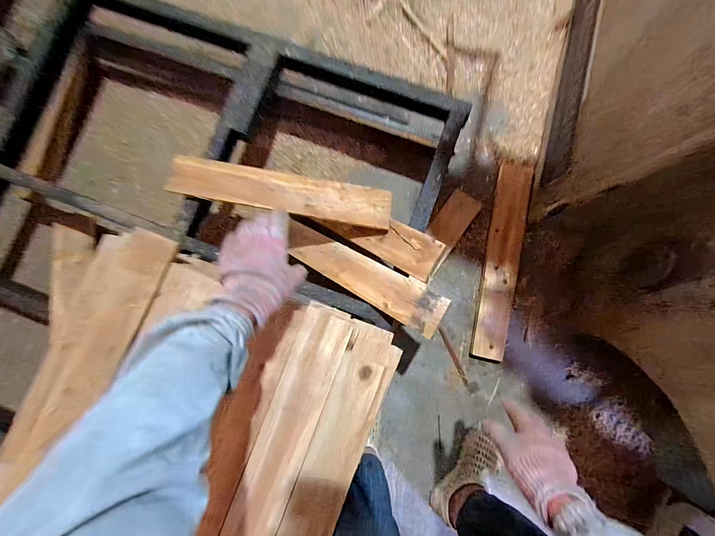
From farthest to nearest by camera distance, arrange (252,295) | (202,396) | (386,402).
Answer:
(386,402) → (252,295) → (202,396)

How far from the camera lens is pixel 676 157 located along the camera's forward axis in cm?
41.6

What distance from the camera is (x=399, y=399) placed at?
0.781 meters

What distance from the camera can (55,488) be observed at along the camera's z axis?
0.596ft

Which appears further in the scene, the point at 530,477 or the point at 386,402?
the point at 386,402

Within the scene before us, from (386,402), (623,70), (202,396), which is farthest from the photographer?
(386,402)

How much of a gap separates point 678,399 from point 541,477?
0.296 meters

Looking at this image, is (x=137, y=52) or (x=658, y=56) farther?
(x=137, y=52)

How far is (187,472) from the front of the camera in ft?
0.799

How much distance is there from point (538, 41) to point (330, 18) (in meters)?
0.594

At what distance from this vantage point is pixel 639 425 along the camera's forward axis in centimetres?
76.2

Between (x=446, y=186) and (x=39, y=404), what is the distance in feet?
3.093

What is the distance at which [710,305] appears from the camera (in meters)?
0.476

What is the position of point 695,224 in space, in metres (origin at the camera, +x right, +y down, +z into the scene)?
(0.564, -0.073, 0.513)

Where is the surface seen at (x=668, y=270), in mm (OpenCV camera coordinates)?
(559, 5, 551)

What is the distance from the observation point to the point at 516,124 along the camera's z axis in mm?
846

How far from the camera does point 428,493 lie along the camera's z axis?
2.470ft

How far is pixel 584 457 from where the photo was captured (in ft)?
2.439

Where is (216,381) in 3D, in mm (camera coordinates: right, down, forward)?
(-134, 108, 291)

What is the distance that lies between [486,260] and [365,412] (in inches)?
19.99

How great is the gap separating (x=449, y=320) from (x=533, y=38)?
2.724ft

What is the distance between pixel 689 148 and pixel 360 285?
52.9 cm
